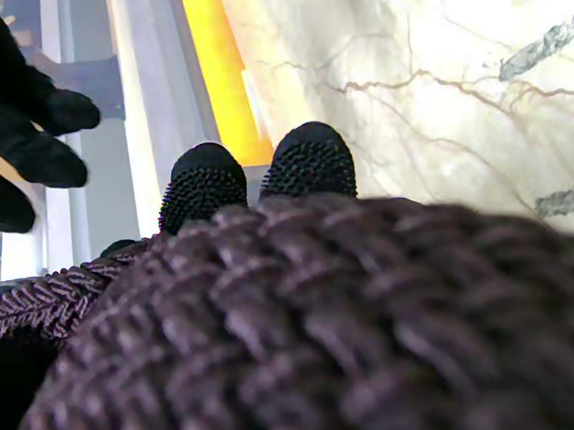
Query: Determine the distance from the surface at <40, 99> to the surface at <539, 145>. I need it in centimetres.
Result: About 20.3 centimetres.
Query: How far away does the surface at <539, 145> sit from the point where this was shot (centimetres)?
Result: About 19.4 centimetres.
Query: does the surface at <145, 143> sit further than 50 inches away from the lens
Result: Nope.
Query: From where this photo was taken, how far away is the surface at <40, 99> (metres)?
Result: About 0.176 metres.
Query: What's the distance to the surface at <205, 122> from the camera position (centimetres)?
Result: About 56.9 centimetres.
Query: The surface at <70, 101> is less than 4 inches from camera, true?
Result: Nope.
